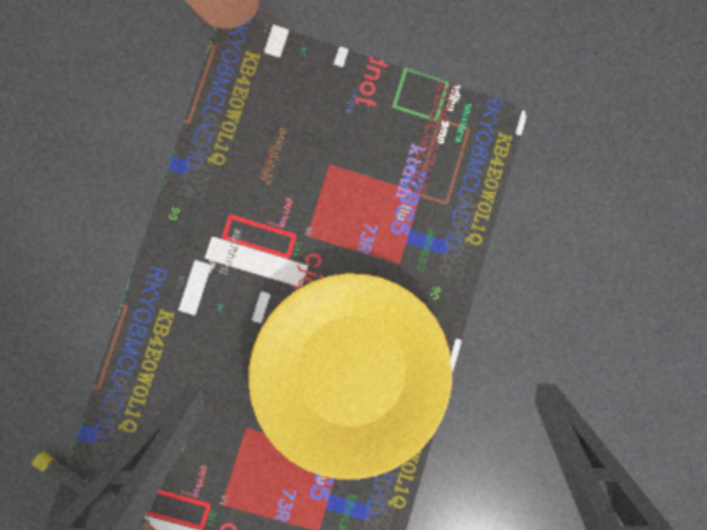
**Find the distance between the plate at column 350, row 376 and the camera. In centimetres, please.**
Approximately 42.1 cm

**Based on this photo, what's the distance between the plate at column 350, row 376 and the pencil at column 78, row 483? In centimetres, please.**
Approximately 21.1 cm

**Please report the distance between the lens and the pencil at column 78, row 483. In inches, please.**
Approximately 16.4 in

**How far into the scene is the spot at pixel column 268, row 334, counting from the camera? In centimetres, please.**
Approximately 40.6 cm

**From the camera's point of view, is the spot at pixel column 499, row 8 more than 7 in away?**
Yes

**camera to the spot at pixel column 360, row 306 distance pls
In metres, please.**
Approximately 0.416 m

